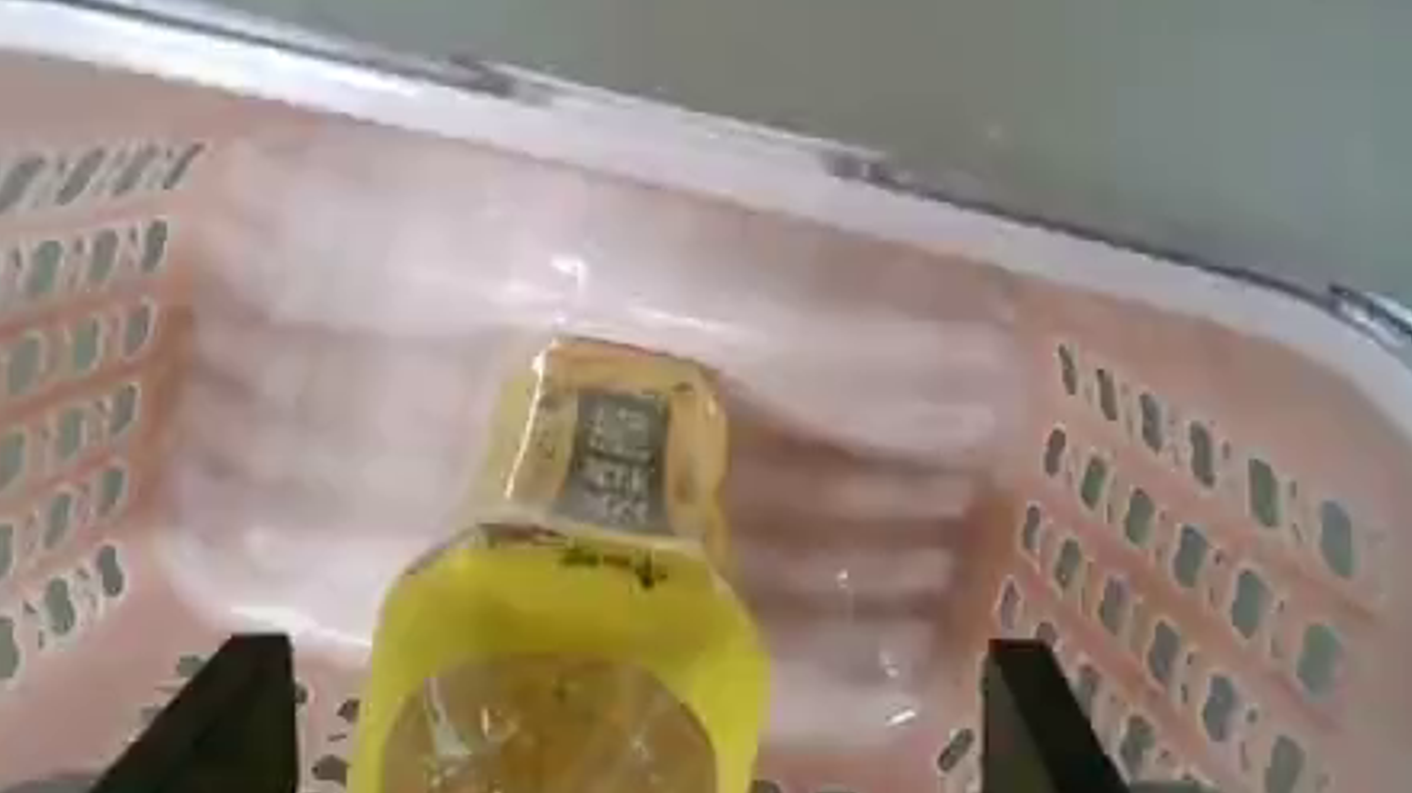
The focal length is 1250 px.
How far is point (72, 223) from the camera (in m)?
0.271
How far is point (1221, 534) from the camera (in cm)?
25.1
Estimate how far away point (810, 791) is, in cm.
35.0
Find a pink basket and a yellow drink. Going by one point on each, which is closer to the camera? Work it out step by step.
Pink basket: pixel (1217, 531), depth ≈ 25.2 cm
Yellow drink: pixel (550, 704), depth ≈ 16.5 cm
Comparison: 16.5 < 25.2
Closer: yellow drink
